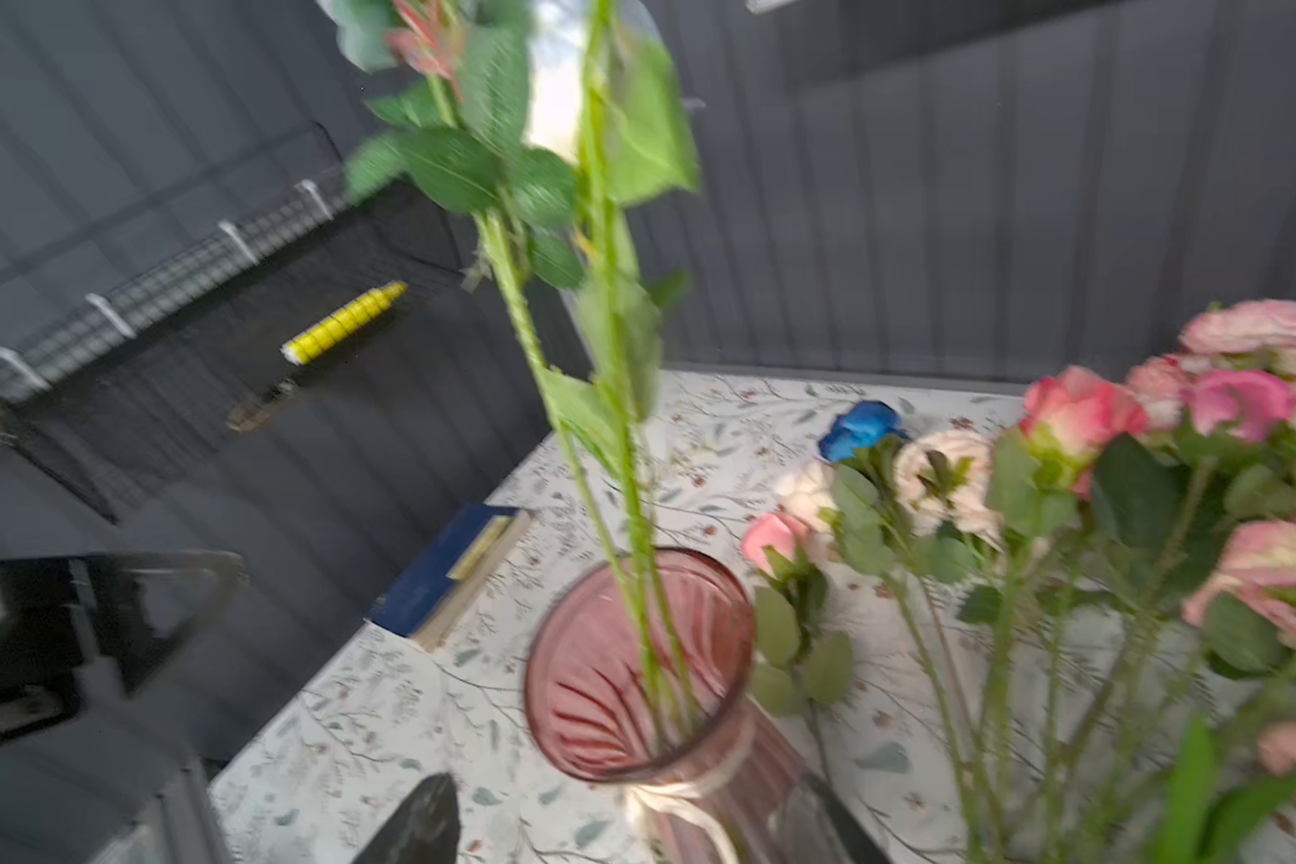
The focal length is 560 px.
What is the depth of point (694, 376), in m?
0.780
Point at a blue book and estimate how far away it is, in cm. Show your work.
Position in the image: (432, 591)
Edges: (399, 635), (496, 506)
Apparent span = √((496 - 399)² + (635 - 506)²) = 161 px
Physical span ≈ 17.9 cm
Depth = focal length × physical span / apparent span = 560 × 17.9 / 161 = 62.3 cm
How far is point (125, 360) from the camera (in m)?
0.513
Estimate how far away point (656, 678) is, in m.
0.264
